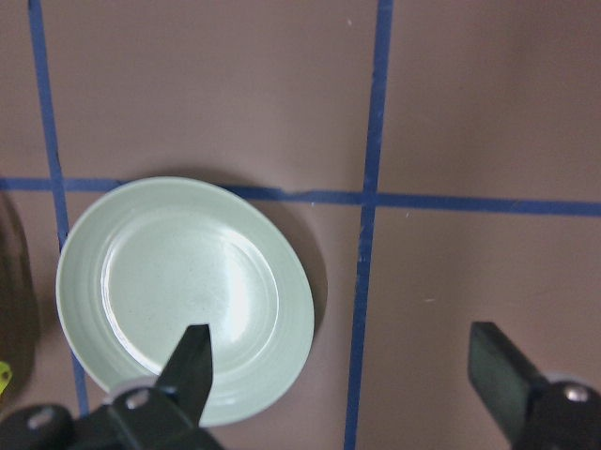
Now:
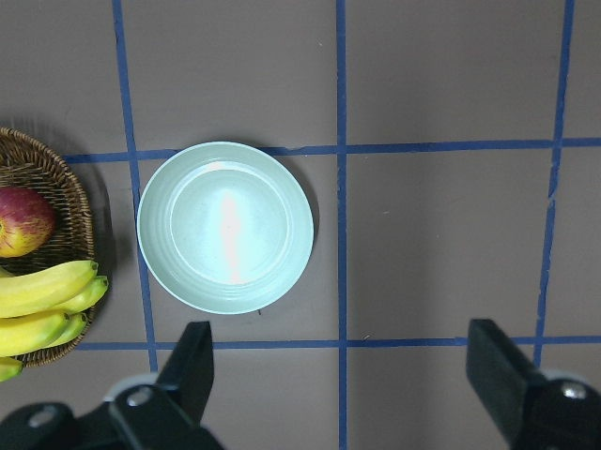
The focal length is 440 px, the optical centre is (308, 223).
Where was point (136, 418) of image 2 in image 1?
on the gripper
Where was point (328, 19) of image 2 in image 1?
out of view
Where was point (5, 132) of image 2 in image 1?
out of view
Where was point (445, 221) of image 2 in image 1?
[524, 322]
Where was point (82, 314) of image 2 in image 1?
out of view
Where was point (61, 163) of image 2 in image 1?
out of view
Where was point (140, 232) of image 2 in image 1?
[61, 298]
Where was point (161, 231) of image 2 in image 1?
[95, 297]
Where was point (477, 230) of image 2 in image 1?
[574, 340]
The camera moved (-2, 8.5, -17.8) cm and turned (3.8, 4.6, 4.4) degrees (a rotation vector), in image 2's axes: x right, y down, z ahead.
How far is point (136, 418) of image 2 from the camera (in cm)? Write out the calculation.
In image 1: it moves with the camera, so can't triangulate
Depth by eye ≈ 9.2 cm
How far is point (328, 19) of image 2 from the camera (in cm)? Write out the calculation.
In image 1: out of view, so can't triangulate
Depth by eye ≈ 46.2 cm
